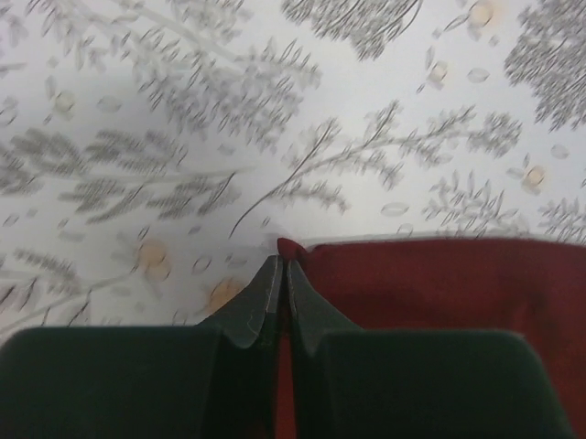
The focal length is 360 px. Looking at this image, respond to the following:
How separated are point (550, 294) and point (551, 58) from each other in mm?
107

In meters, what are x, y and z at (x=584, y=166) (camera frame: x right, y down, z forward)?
(0.132, -0.025, 0.156)

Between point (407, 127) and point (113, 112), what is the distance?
11.7cm

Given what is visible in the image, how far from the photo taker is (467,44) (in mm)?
141

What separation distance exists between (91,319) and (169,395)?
0.151 meters

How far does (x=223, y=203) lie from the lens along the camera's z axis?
149 mm

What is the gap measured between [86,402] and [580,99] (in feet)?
0.643

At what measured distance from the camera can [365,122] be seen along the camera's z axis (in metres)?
0.145

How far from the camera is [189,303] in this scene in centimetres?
15.8

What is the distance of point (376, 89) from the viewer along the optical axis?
0.467ft

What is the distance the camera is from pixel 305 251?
0.513ft

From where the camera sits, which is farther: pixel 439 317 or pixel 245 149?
pixel 439 317

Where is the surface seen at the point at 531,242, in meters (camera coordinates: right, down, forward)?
(0.113, 0.009, 0.163)

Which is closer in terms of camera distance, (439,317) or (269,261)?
(269,261)

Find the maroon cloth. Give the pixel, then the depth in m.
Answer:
(430, 283), 0.164 m

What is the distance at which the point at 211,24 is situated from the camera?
0.435 ft

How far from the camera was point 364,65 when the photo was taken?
14.0cm
